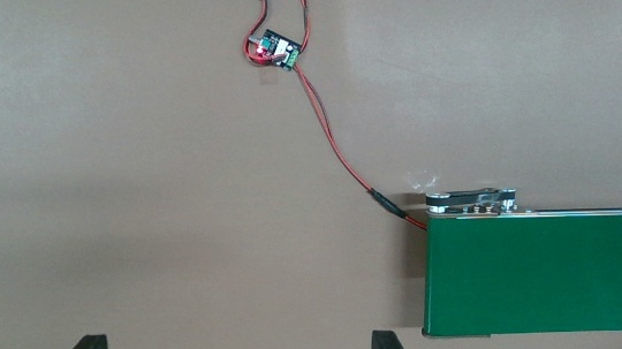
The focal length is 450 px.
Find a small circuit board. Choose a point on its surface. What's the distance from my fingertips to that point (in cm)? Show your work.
Where the fingertips would meet: pixel (242, 343), depth ~ 16.4 cm
Small circuit board: pixel (273, 45), depth ~ 55.5 cm
Forward = object depth - fingertip depth = 55.5 - 16.4 = 39.1 cm
Right of the fingertips ~ 1.4 cm
Down from the fingertips ~ -22.2 cm
Straight-line distance = sqrt(forward**2 + right**2 + down**2) = sqrt(39.1**2 + 1.4**2 + (-22.2)**2) = 45.0 cm
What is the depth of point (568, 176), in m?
0.595
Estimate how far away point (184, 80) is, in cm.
56.7
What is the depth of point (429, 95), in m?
0.576
